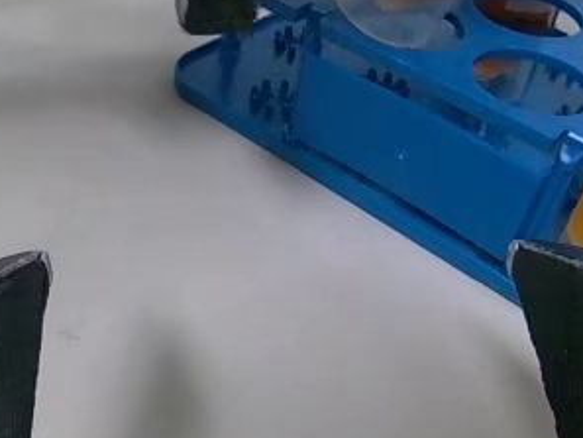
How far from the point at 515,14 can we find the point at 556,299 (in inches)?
5.58

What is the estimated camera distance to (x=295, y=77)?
0.202 m

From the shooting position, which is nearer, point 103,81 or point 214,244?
point 214,244

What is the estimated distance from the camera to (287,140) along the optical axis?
21.3cm

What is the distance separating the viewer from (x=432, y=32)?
0.631 feet

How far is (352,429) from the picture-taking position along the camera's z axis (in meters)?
0.155

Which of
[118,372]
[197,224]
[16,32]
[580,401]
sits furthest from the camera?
[16,32]

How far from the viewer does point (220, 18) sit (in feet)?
0.455

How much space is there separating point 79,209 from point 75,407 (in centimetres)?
6.0

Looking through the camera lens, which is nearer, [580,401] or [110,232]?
[580,401]

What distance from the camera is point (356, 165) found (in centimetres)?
20.2

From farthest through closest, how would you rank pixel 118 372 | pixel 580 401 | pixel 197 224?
pixel 197 224 > pixel 118 372 > pixel 580 401

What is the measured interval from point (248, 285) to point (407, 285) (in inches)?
1.54

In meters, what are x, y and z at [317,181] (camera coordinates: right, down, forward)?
(0.007, -0.010, 0.212)

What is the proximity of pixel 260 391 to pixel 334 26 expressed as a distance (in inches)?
3.42

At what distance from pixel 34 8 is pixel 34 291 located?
0.622 ft

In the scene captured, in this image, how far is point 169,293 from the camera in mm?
176

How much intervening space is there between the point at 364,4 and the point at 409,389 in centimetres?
8.8

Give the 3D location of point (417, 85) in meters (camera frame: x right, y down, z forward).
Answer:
(0.028, -0.030, 0.182)

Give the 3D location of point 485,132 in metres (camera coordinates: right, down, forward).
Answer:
(0.044, -0.019, 0.182)

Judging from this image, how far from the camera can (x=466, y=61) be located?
0.185m

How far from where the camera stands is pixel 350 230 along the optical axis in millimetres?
204
